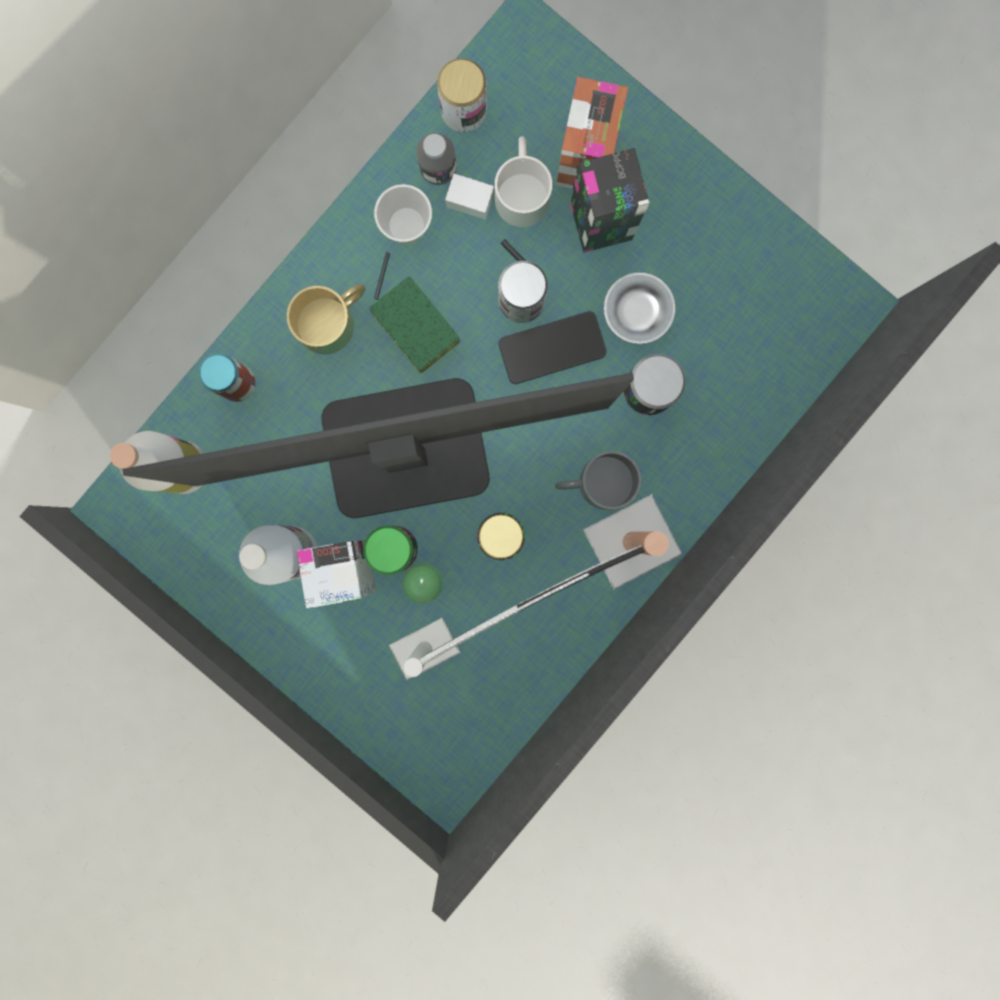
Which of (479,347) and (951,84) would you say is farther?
(951,84)

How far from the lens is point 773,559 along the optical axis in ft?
8.226

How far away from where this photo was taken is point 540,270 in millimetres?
1782

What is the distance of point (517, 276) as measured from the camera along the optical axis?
178.1 centimetres

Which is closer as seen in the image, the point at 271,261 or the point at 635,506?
the point at 635,506

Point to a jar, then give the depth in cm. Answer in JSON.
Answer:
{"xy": [501, 536], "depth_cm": 174.1}

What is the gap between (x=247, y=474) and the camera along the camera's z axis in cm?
177.4

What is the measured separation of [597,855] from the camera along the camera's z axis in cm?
249.4

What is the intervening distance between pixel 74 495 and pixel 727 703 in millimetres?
1286

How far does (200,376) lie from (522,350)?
44.9 centimetres

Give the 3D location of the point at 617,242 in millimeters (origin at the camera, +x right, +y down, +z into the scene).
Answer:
(166, -365, 1891)

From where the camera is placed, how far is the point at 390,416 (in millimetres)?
1889

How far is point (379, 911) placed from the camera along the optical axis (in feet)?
8.174

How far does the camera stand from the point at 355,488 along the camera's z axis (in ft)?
6.189

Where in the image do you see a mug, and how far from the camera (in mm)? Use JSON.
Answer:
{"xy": [522, 189], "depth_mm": 1902}

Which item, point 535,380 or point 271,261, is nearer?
point 535,380

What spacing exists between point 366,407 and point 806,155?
112.5 cm

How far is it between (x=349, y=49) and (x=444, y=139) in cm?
80.2

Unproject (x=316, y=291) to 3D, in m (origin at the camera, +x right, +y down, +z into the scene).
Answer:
(-0.253, -0.288, 1.842)
